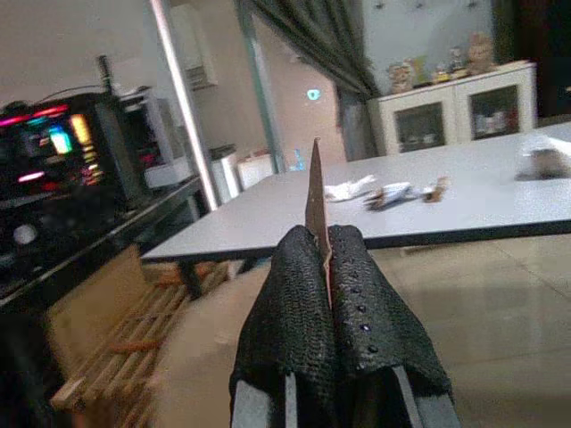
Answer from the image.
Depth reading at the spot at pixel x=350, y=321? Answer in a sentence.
From the lens, the spot at pixel x=350, y=321 is about 6.0 cm away.
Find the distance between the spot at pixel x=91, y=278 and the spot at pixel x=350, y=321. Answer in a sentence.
In the real scene, the spot at pixel x=91, y=278 and the spot at pixel x=350, y=321 are separated by 98.2 cm, point to point.
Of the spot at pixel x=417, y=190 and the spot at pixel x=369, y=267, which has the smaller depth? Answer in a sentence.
In this photo, of the spot at pixel x=417, y=190 and the spot at pixel x=369, y=267, the one closer to the camera is the spot at pixel x=369, y=267.
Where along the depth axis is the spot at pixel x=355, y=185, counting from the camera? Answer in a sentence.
Along the camera's viewing axis, the spot at pixel x=355, y=185 is 75.3 cm out.
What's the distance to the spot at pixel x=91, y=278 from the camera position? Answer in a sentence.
Judging by eye, the spot at pixel x=91, y=278 is 89.3 cm from the camera.
